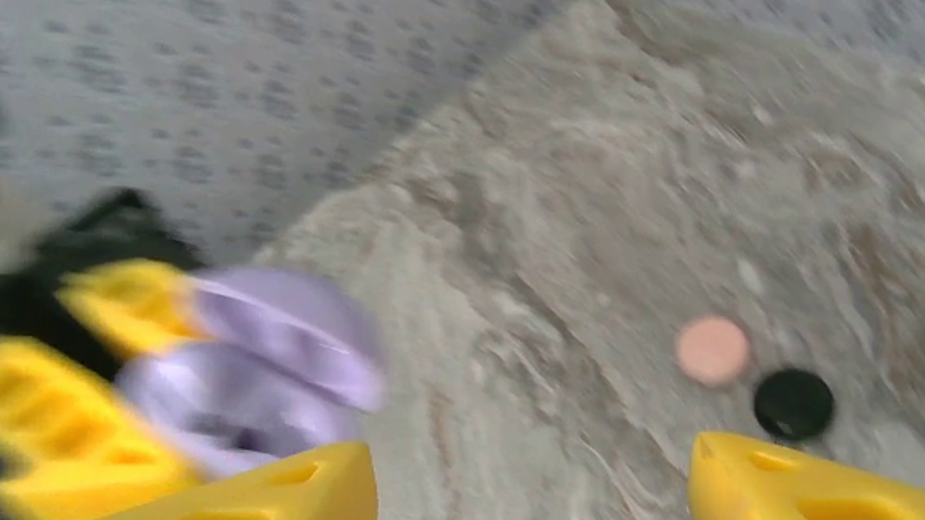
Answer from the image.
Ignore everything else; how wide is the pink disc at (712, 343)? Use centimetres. 4.7 cm.
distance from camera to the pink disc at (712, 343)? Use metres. 0.440 m.
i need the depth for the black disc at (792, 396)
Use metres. 0.398 m.
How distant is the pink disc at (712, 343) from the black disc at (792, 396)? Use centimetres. 6.3 cm.
